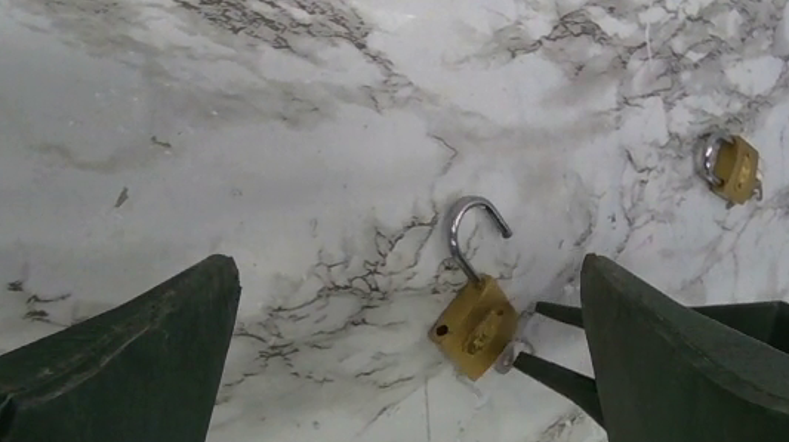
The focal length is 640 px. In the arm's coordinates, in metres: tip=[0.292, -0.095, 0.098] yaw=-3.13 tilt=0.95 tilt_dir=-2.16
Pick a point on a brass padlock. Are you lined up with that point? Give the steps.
Brass padlock: at (726, 157)
Where the gripper would land if it went straight down: (256, 216)
Error right in the image ≈ 0.301 m
Error up in the image ≈ 0.005 m
Image right, in the arm's axes = (cos(yaw), sin(yaw)) = (cos(-3.13), sin(-3.13)) = (-1.000, -0.012)
Image up, in the arm's axes = (-sin(yaw), cos(yaw)) = (0.012, -1.000)
Move = error right × image right + error up × image up = 0.301 × (-1.000, -0.012) + 0.005 × (0.012, -1.000) = (-0.301, -0.009) m
New position = tip + move = (0.292, -0.095) + (-0.301, -0.009) = (-0.009, -0.104) m
Length of the move = √((-0.301)² + (-0.009)²) = 0.301 m
Lined up (within 0.02 m)? 0.301 ≥ 0.02, so no
